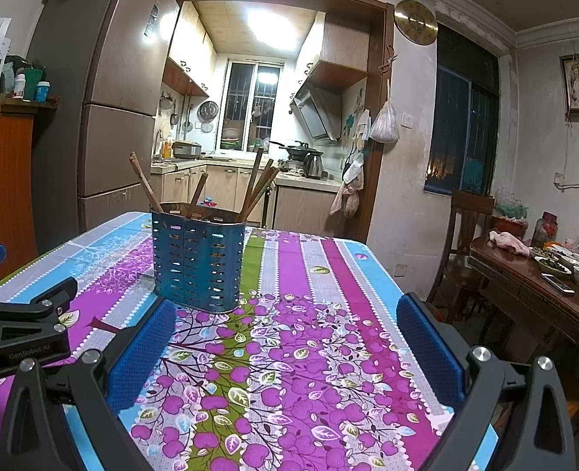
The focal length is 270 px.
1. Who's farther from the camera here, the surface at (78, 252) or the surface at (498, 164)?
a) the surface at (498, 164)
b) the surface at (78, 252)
a
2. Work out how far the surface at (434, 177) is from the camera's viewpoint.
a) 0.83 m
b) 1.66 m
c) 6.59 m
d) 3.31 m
b
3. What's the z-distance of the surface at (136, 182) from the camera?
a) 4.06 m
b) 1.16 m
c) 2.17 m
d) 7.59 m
b
